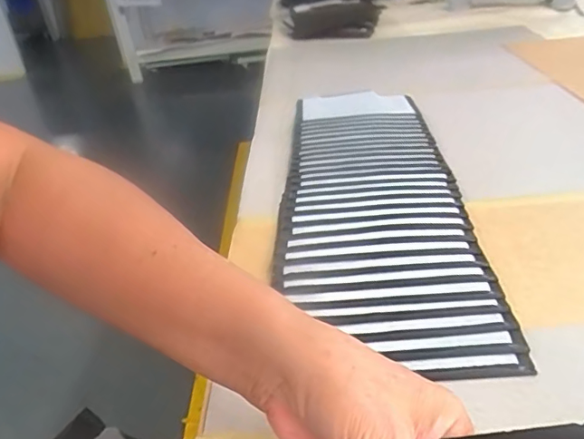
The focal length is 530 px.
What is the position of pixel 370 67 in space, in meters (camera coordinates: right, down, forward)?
(0.147, -0.283, 0.976)

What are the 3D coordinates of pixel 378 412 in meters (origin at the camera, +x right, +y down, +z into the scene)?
(0.037, 0.081, 0.221)

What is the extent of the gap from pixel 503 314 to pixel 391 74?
638 mm

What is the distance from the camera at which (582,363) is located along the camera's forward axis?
0.323 metres

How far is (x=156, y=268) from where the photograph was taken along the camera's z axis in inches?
11.00

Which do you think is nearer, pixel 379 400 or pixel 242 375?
pixel 379 400

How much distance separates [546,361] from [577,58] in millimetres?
779

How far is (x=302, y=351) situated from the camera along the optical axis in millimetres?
237

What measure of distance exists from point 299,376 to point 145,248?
4.33 inches

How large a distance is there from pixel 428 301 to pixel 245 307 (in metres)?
0.180

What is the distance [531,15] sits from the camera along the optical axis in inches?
42.85

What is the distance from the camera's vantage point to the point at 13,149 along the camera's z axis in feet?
1.047

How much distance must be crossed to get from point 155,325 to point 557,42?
2.992 ft

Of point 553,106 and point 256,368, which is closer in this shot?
point 256,368

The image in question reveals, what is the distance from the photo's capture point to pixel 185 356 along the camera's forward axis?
11.01 inches

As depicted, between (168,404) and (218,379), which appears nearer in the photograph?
(218,379)

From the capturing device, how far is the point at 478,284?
1.291ft

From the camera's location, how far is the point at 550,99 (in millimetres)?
669

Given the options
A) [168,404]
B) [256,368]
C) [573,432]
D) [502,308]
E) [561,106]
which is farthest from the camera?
[561,106]

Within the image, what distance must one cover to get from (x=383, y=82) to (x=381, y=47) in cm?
11.0

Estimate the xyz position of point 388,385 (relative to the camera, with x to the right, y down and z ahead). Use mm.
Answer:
(43, 74, 232)

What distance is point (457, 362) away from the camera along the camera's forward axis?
33.5 cm

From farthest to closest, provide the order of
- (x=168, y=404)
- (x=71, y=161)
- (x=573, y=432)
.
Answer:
(x=168, y=404) → (x=71, y=161) → (x=573, y=432)
